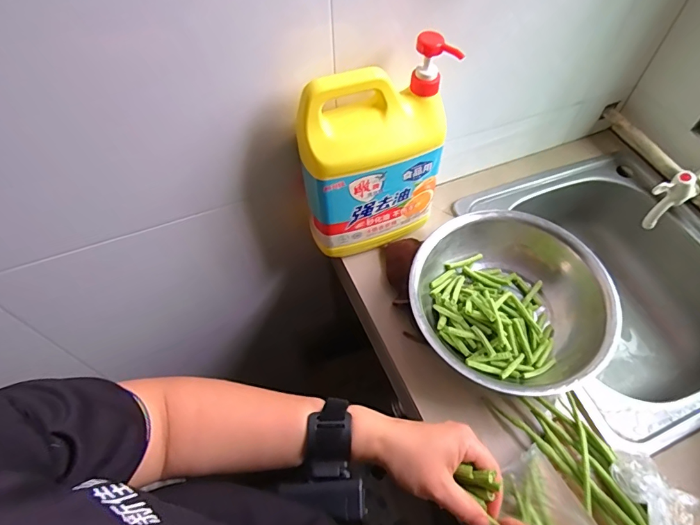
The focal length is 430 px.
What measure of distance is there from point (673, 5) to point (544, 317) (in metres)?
0.524

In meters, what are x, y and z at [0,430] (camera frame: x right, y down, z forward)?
(-0.167, 0.081, 0.227)

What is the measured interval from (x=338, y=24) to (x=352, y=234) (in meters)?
0.255

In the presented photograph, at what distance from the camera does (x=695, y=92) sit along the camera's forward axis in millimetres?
744

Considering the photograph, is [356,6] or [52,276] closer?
[356,6]

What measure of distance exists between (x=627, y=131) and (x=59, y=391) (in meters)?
0.872

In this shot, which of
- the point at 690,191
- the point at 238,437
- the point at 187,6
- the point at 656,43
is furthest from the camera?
the point at 656,43

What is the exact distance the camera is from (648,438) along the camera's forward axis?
0.496 meters

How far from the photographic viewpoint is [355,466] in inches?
46.25

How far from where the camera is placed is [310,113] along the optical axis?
17.58 inches

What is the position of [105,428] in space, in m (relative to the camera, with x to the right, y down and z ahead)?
(-0.148, 0.102, 0.282)

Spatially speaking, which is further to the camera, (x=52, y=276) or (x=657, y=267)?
(x=657, y=267)

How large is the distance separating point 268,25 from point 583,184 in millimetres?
588

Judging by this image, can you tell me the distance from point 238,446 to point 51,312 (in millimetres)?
426

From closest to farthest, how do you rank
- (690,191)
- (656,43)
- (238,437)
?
(238,437) < (690,191) < (656,43)

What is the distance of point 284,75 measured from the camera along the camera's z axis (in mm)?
496

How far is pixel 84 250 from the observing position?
0.565 metres

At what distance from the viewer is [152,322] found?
0.725 metres

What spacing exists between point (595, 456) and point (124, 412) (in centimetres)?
46.7

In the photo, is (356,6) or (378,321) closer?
(356,6)

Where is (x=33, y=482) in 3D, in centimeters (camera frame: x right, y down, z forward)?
(-14.4, 10.1, 21.4)

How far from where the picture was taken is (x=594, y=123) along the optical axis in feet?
2.586

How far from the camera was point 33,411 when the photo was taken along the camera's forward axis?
0.845 feet
